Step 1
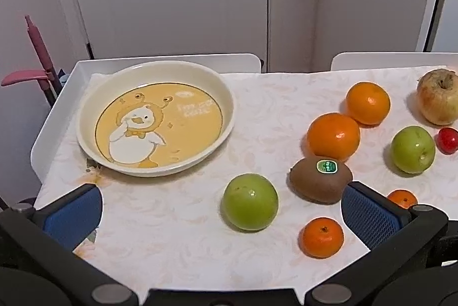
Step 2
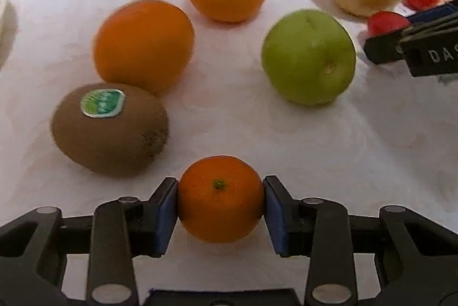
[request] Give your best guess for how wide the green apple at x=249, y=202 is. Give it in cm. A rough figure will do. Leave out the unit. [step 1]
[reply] 6
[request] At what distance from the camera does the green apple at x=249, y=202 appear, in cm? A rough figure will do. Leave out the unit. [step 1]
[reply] 34
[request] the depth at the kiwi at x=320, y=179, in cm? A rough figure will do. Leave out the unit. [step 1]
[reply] 36
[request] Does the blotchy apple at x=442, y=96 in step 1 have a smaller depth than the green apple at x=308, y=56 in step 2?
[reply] no
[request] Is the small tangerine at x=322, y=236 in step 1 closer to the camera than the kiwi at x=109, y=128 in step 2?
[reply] no
